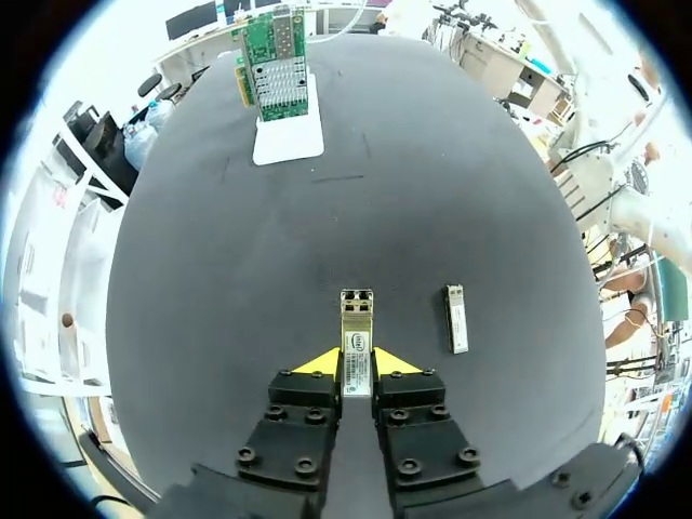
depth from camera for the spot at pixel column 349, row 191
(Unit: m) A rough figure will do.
0.21 meters.

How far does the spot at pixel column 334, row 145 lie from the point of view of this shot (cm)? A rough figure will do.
23 centimeters.

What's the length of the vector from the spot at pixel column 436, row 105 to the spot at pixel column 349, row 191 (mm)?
245 millimeters.

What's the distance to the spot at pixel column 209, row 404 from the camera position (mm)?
133 millimeters.

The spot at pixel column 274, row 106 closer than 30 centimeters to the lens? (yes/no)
Yes.

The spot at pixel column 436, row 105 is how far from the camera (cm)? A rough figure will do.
29 centimeters.

